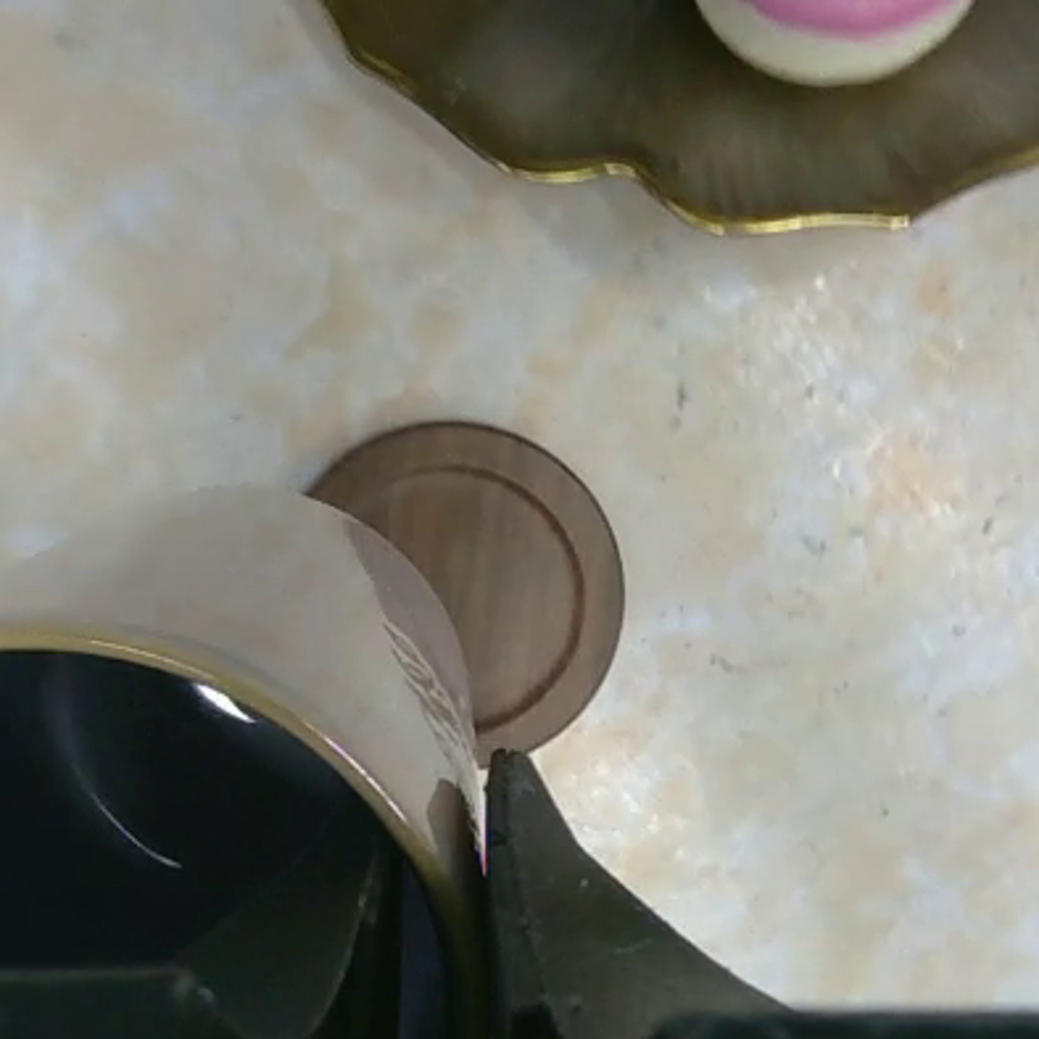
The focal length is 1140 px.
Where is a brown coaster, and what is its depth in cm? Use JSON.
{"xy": [465, 494], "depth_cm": 29.2}
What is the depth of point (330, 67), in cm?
28.1
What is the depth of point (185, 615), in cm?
11.5
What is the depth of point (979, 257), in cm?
29.3
